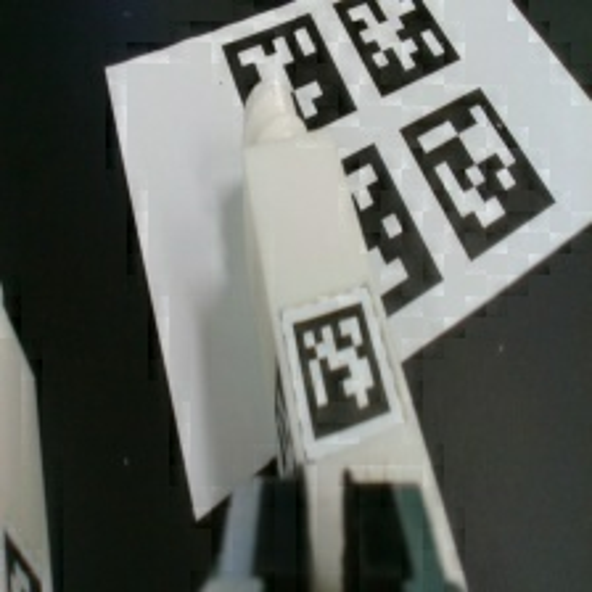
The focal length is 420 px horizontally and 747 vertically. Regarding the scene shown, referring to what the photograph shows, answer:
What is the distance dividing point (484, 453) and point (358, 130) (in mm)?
93

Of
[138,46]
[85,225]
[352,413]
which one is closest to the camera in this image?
[352,413]

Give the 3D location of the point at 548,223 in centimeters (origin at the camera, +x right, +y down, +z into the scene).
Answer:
(10.2, -1.6, 17.2)

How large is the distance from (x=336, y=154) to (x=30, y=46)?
0.510ft

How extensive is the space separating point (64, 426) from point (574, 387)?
166mm

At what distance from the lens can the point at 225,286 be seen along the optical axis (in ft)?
0.49

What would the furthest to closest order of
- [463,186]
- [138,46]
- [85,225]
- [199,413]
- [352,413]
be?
[138,46], [463,186], [85,225], [199,413], [352,413]

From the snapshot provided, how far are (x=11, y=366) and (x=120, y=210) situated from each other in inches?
2.21

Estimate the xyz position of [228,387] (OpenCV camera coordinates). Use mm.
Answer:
(-23, 17, 135)

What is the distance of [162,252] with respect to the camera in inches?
6.05

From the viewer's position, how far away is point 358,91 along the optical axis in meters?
0.20

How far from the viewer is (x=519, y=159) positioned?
7.30 inches

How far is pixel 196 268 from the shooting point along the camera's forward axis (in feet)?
0.50

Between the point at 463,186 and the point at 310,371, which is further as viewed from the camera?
the point at 463,186

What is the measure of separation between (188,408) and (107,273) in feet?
0.15

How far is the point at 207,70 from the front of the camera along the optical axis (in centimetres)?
19.5

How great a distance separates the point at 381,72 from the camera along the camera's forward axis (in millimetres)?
203

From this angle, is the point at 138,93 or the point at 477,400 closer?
the point at 477,400

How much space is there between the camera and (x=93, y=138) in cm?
17.4

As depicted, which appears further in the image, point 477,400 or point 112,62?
point 112,62

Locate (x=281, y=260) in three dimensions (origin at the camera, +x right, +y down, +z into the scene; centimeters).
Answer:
(-0.5, -0.5, 11.7)

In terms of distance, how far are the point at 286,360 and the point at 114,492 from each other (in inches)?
2.24

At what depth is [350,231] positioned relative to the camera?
0.12 meters
